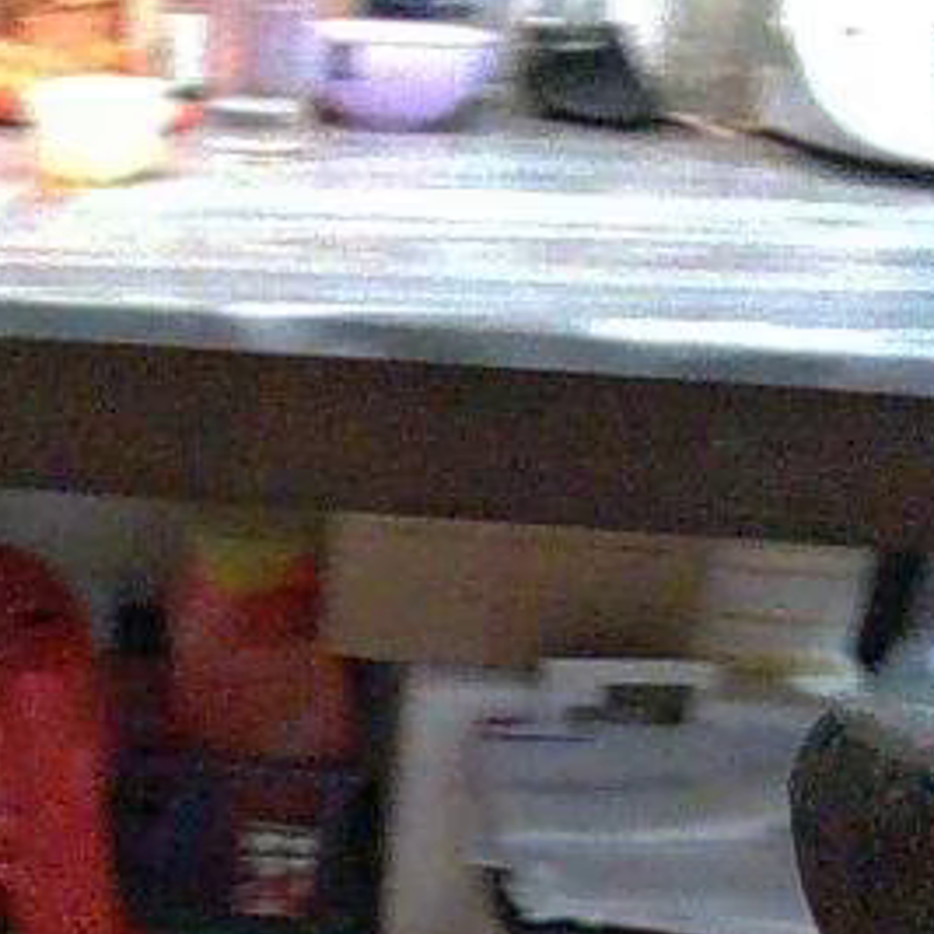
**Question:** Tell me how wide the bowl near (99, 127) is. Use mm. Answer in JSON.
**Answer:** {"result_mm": 75}

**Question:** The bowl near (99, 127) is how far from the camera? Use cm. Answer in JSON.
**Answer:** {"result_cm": 74.7}

